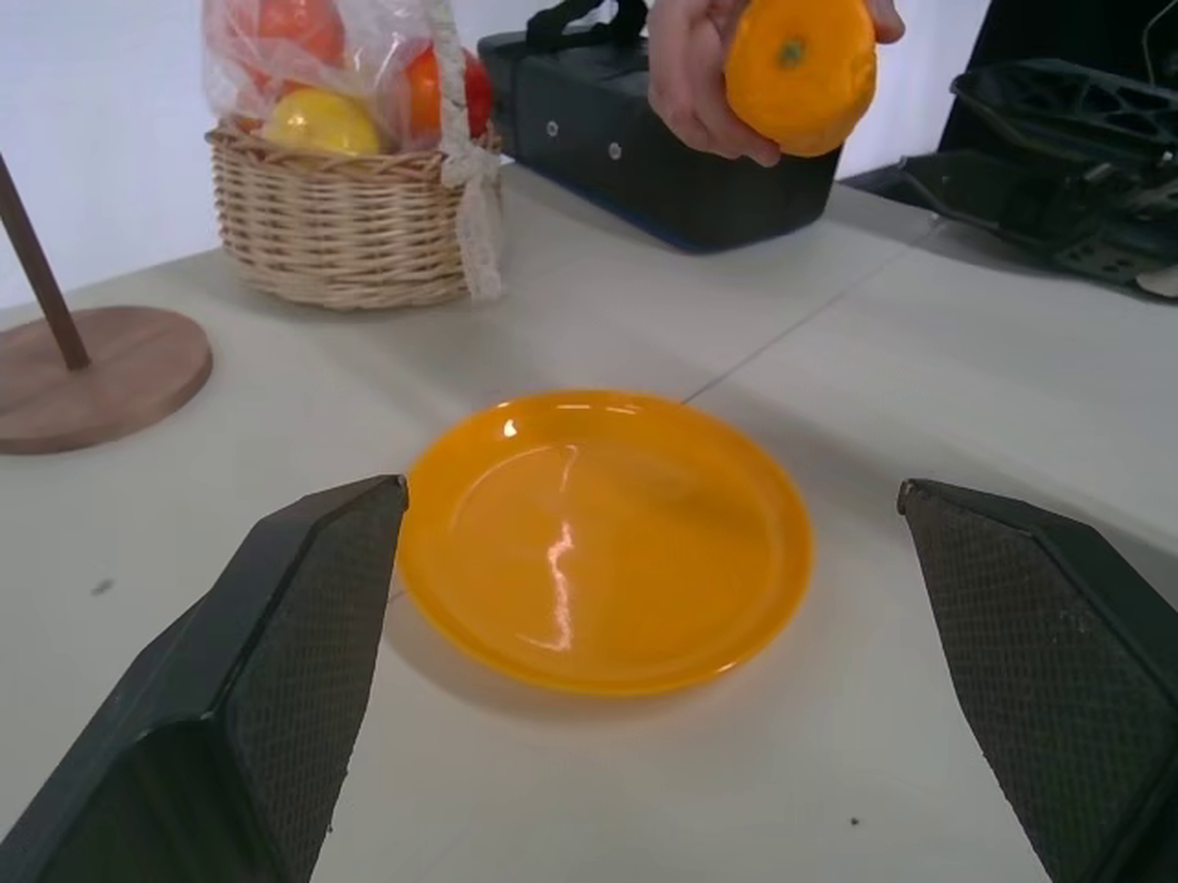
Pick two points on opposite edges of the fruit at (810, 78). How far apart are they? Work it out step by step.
Actual size ≈ 6.1 cm
Edges: (726, 78), (875, 78)
Apparent size = 875 - 726 = 149 px
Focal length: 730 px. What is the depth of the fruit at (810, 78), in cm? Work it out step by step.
Distance from the camera = focal length · actual size / apparent size = 730 · 6.1 / 149 = 29.9 cm
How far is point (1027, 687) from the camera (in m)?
0.07
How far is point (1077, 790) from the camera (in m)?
0.07
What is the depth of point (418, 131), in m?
0.47
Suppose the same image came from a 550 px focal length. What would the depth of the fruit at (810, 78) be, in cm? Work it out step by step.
Distance from the camera = focal length · actual size / apparent size = 550 · 6.1 / 149 = 22.5 cm
